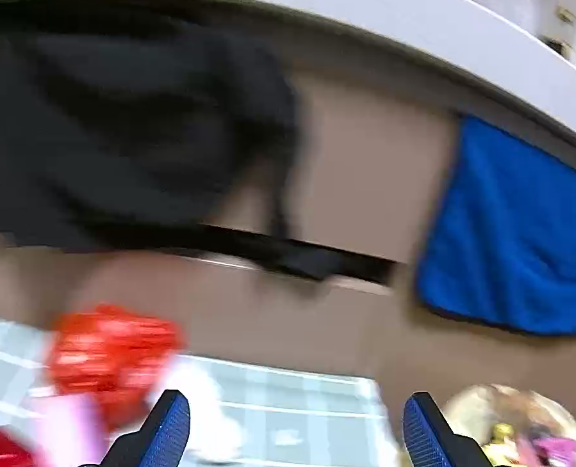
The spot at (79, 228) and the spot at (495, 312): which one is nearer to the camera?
spot at (79, 228)

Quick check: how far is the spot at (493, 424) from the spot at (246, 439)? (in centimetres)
23.4

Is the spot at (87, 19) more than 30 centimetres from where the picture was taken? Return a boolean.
False

